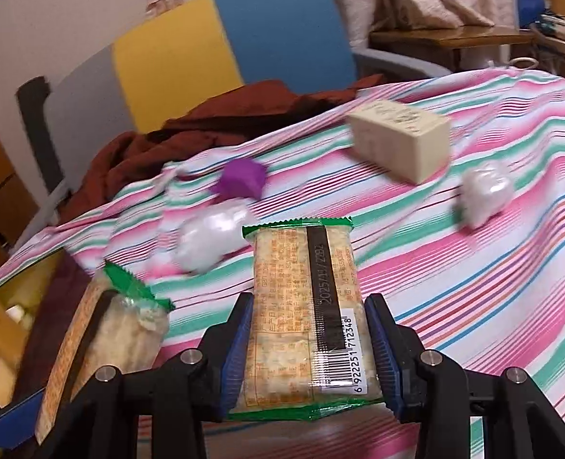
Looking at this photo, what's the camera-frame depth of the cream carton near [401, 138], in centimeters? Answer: About 22.9 cm.
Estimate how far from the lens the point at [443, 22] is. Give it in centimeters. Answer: About 77.6 cm.
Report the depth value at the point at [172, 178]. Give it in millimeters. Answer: About 368 mm.
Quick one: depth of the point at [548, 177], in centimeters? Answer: About 18.2 cm.
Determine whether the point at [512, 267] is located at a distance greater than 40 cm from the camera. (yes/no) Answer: No.
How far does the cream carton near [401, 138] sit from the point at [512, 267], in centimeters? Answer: About 14.0 cm.
